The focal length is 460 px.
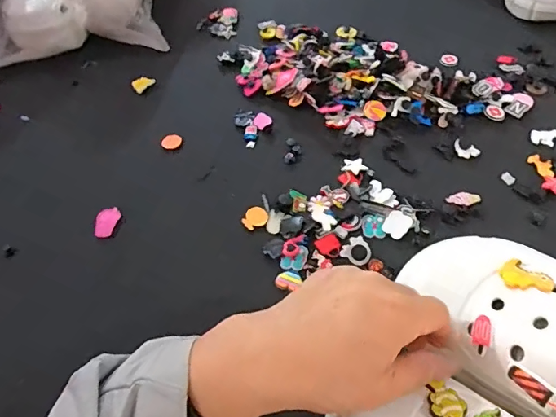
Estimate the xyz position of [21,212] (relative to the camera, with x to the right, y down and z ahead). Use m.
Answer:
(-0.365, 0.005, 0.662)

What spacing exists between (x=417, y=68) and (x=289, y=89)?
0.542 ft

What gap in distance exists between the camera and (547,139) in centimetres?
50.4

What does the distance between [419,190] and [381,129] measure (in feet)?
0.330

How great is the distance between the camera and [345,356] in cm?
24.3

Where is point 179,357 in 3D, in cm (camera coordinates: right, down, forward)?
(-5.3, 8.1, 25.7)

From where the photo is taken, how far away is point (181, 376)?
24.7cm

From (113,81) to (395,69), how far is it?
0.391 m

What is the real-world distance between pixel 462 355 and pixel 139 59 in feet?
1.941

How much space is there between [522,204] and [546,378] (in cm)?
23.7

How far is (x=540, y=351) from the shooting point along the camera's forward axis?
26.6 centimetres

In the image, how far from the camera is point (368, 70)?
1.820ft

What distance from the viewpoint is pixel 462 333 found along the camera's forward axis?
29.4 centimetres

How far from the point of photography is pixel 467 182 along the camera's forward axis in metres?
0.473

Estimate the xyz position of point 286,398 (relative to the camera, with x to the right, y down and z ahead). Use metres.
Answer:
(0.005, 0.098, 0.243)

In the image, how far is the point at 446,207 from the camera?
452 mm

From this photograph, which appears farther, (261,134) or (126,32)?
(126,32)

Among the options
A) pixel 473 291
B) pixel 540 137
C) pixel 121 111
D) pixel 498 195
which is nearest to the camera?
pixel 473 291

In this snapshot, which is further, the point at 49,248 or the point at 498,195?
the point at 49,248

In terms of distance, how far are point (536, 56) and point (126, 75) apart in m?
0.570

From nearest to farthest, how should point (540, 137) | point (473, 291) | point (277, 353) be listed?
point (277, 353)
point (473, 291)
point (540, 137)

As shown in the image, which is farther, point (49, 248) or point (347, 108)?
point (49, 248)

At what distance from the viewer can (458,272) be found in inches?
12.66
